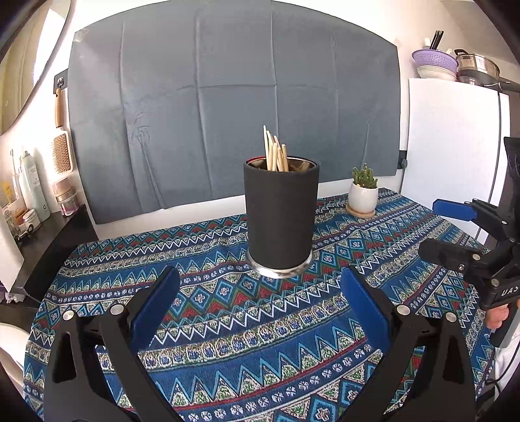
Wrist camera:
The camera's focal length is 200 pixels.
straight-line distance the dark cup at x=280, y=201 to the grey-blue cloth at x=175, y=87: 39.4 cm
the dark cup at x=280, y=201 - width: 9.6 cm
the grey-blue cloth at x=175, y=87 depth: 38.6 cm
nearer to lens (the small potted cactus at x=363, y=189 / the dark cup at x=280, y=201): the dark cup
